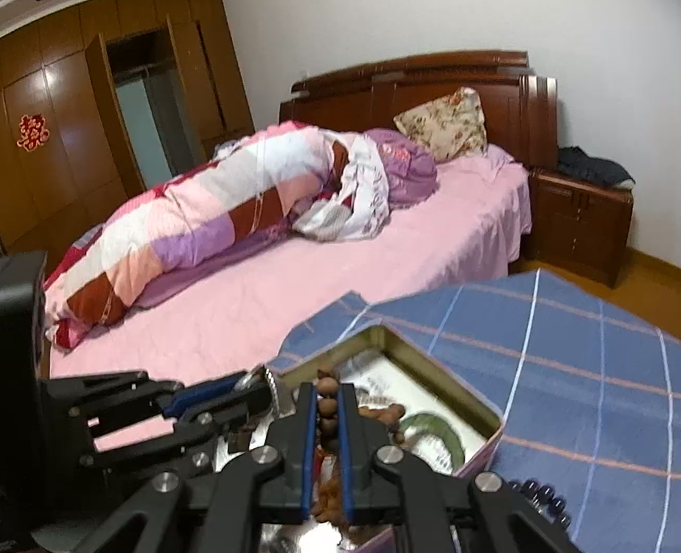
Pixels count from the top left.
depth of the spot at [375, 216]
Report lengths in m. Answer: 0.901 m.
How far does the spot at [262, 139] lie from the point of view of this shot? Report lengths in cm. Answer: 86.7 cm.
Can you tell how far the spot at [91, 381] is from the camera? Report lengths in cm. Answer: 13.5 cm.
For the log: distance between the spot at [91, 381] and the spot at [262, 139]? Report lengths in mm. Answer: 871 mm.
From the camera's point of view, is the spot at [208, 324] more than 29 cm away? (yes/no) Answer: Yes.
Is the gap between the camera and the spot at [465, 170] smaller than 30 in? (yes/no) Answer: No.
